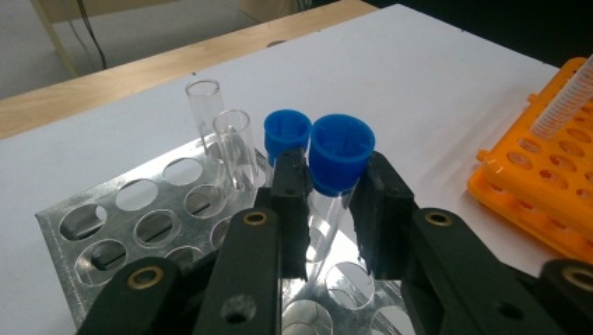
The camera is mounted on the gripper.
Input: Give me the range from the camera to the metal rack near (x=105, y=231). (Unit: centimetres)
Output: 12.9
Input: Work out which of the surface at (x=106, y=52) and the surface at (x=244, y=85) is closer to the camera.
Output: surface at (x=244, y=85)
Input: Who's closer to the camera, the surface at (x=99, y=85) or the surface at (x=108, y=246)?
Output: surface at (x=108, y=246)
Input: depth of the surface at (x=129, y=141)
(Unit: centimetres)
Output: 26.8
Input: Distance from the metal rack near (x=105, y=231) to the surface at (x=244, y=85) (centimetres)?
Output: 24.1
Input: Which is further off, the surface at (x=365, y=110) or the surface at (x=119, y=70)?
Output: surface at (x=119, y=70)
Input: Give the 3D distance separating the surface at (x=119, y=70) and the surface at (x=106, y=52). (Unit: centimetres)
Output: 155.3
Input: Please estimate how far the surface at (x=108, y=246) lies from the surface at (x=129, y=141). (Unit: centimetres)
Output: 16.9
